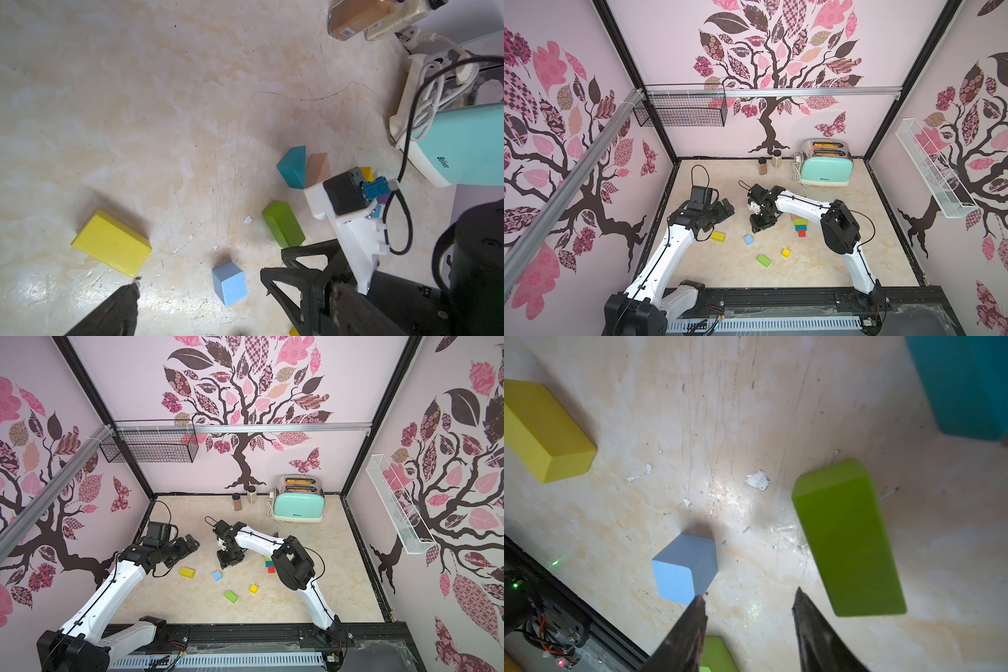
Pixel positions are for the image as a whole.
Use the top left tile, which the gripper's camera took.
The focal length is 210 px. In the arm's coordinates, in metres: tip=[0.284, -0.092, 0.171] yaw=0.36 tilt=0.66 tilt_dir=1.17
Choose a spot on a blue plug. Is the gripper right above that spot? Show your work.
Blue plug: at (373, 189)
Where the gripper would land: (164, 226)
Gap right in the picture ≈ 0.144 m
Gap up in the picture ≈ 0.041 m
Picture right, in the arm's axes = (cos(yaw), sin(yaw)) = (cos(0.36), sin(0.36)) = (0.936, 0.352)
Picture up, in the arm's axes = (-sin(yaw), cos(yaw)) = (-0.352, 0.936)
Move = gap right · picture right + gap up · picture up = 0.144 · (0.936, 0.352) + 0.041 · (-0.352, 0.936) = (0.120, 0.089) m
New position = tip + move = (0.284, -0.092) + (0.120, 0.089) = (0.404, -0.003) m
Length of the move = √(0.120² + 0.089²) = 0.149 m
Lined up (within 0.02 m)? 0.149 ≥ 0.02, so no
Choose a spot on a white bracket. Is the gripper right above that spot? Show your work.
White bracket: at (353, 232)
Where the gripper would land: (164, 226)
Gap right in the picture ≈ 0.129 m
Gap up in the picture ≈ 0.007 m (measured in the arm's xy plane; from this camera angle, the point appears below the landing spot)
Picture right, in the arm's axes = (cos(yaw), sin(yaw)) = (cos(0.36), sin(0.36)) = (0.936, 0.352)
Picture up, in the arm's axes = (-sin(yaw), cos(yaw)) = (-0.352, 0.936)
Move = gap right · picture right + gap up · picture up = 0.129 · (0.936, 0.352) + 0.007 · (-0.352, 0.936) = (0.118, 0.052) m
New position = tip + move = (0.284, -0.092) + (0.118, 0.052) = (0.402, -0.040) m
Length of the move = √(0.118² + 0.052²) = 0.129 m
Lined up (within 0.02 m)? 0.129 ≥ 0.02, so no
